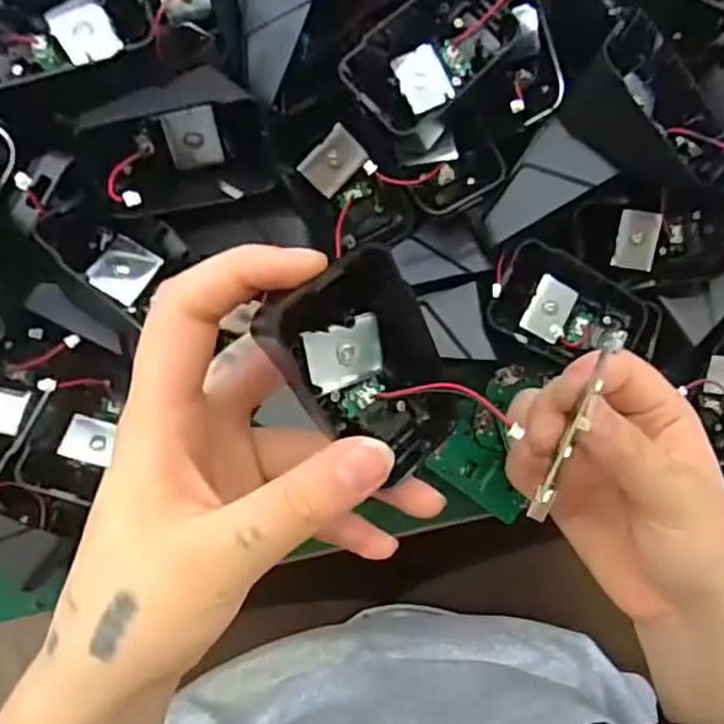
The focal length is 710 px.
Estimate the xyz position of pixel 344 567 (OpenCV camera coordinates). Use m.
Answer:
(-0.011, 0.156, 0.527)

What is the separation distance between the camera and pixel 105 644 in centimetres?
20.3

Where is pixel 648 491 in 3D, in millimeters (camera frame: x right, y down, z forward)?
(103, 47, 239)

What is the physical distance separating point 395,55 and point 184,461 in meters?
0.20

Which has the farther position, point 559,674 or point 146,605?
point 559,674

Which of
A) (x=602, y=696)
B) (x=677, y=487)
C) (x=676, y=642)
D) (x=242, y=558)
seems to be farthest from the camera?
(x=602, y=696)

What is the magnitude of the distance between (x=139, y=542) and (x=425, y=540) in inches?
13.36

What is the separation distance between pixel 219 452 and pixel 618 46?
22.6cm

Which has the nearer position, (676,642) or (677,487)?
(677,487)

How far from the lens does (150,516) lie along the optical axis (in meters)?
0.21

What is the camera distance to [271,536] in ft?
0.66

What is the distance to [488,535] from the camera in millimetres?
498

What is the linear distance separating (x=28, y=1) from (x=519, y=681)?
0.35 m

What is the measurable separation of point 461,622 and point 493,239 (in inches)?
9.71

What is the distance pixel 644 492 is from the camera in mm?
239

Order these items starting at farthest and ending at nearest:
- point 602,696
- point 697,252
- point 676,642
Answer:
point 602,696
point 697,252
point 676,642

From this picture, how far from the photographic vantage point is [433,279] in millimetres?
322

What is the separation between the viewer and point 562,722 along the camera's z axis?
273 millimetres

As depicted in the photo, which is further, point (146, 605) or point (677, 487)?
point (677, 487)

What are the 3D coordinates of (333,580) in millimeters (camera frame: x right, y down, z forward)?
(-19, 166, 527)

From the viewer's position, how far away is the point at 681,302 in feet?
1.10

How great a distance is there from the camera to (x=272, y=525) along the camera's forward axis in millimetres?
199

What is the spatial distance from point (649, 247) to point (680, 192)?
31 mm
